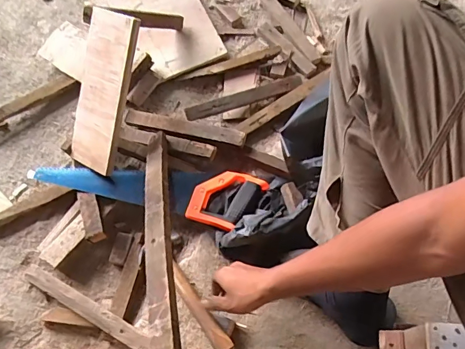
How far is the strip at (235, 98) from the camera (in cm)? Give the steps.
Edge pixels: (186, 117), (302, 79)
Physical span ~ 26.2 cm
Apparent span = sqrt((302 - 186)**2 + (117 - 79)**2) = 122 px
Focal length ~ 420 px
Distance = focal length * physical span / apparent span = 420 * 26.2 / 122 = 90.2 cm
